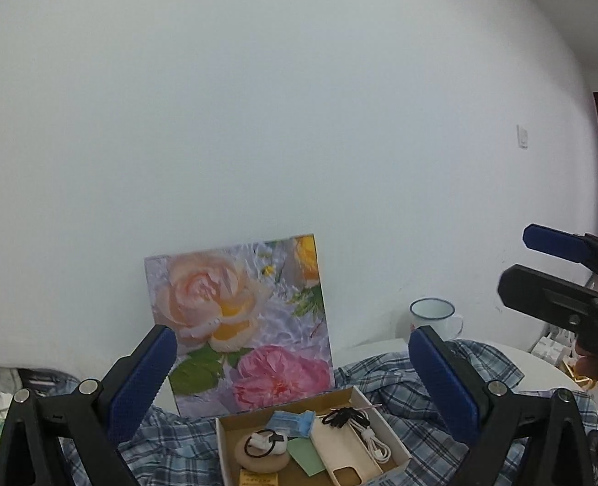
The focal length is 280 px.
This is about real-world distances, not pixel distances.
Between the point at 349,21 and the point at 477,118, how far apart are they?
0.50m

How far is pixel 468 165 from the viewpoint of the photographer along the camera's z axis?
0.70 metres

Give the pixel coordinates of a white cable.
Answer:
[374, 440]

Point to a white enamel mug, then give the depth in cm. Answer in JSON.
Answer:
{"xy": [433, 315], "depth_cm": 58.8}

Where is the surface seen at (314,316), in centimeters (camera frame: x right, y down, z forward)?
(2.8, 13.0, 48.8)

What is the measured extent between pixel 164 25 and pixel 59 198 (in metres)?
0.39

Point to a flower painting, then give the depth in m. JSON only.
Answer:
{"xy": [243, 326], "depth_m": 0.456}

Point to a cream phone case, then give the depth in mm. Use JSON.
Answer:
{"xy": [342, 452], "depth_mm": 322}

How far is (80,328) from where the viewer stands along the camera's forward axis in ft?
1.35

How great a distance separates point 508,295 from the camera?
96 mm

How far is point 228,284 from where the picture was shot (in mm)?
458

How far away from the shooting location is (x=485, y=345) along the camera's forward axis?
475 mm

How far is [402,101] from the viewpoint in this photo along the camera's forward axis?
0.59 metres

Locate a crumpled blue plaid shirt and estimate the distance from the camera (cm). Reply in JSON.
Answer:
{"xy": [184, 445], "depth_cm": 32.1}

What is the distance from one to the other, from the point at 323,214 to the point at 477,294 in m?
0.61

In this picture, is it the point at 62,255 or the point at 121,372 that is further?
the point at 62,255

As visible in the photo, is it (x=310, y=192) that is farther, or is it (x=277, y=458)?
(x=310, y=192)

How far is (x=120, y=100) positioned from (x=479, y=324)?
117.7cm

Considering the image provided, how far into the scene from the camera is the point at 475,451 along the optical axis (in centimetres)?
4.3

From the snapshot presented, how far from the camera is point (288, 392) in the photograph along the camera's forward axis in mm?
459

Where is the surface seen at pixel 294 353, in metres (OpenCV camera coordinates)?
(-0.008, 0.195, 0.471)

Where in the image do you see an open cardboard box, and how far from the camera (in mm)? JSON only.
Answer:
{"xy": [397, 446], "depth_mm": 300}

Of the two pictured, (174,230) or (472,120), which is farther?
(472,120)
